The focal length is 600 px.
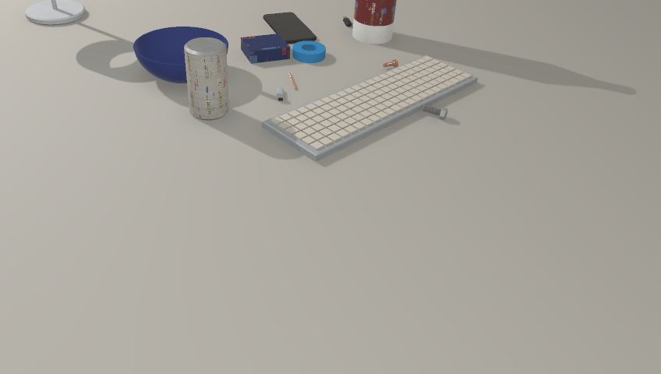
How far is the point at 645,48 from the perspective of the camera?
1.380 meters

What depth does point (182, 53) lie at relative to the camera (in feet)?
3.840

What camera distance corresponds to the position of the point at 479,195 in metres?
0.884

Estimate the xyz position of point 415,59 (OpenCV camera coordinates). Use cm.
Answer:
(17.3, -25.8, 121.9)

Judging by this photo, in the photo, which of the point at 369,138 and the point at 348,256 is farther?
the point at 369,138

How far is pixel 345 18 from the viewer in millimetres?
1387

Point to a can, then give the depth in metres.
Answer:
(206, 78), 0.956 metres

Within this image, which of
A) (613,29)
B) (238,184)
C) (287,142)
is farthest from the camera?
(613,29)

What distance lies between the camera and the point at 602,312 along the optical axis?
2.333 feet

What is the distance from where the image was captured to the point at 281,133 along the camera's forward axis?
0.962 m

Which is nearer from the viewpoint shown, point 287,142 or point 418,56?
point 287,142

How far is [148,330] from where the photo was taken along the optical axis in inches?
25.52

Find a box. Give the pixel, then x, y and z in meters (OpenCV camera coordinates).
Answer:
(265, 48), at (-0.128, -0.273, 1.185)

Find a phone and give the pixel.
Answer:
(289, 27)

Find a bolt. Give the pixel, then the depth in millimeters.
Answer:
(436,111), 1055 millimeters

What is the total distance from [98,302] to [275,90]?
551 millimetres

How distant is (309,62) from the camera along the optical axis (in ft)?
3.957

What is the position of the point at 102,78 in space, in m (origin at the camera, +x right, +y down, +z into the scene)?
(-0.417, -0.199, 1.101)

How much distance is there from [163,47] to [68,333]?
2.198 ft

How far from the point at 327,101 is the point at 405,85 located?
6.51 inches

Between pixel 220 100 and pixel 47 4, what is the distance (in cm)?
62.0
